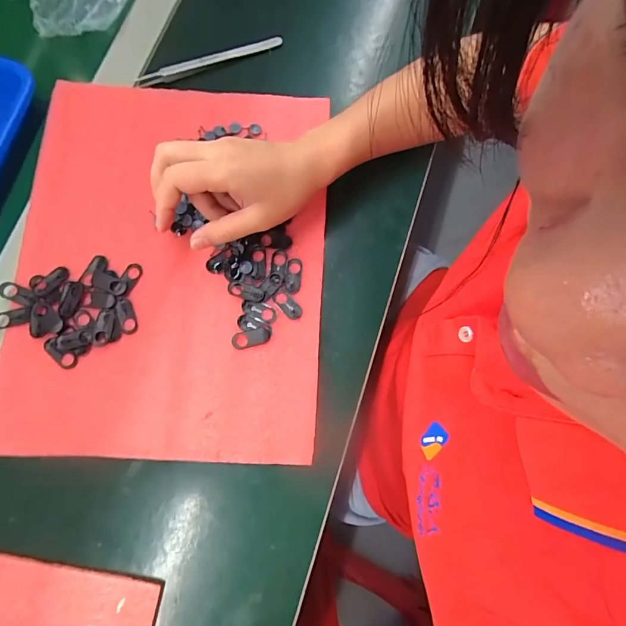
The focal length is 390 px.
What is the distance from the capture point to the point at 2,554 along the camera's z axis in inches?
11.81

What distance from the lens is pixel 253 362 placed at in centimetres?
33.3

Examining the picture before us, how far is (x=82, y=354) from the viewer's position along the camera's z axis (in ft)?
1.072

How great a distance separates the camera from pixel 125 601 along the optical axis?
0.293 meters

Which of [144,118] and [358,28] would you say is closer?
[144,118]

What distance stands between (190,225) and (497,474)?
0.303 metres

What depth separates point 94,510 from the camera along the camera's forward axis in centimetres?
31.1

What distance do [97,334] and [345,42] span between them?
24.38 inches

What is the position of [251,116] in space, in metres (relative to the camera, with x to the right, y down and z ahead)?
(-0.059, -0.188, 0.377)

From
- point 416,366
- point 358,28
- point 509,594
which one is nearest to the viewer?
point 509,594

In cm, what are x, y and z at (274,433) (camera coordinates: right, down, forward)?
(-3.2, 9.9, 32.4)

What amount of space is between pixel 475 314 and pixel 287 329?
15.1cm

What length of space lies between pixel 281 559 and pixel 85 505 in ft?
0.527

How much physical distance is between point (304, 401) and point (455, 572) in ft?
0.514

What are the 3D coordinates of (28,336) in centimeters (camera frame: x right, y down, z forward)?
(-23.8, 2.0, 32.8)

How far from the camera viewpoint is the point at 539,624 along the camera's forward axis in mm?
165

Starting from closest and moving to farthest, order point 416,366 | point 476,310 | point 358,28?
point 476,310, point 416,366, point 358,28

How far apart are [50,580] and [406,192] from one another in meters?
0.437

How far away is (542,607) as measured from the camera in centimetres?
16.7

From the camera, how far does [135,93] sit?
1.257 ft

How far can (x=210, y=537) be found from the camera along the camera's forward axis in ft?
1.004

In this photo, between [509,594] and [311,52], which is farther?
[311,52]

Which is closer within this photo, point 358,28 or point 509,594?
point 509,594
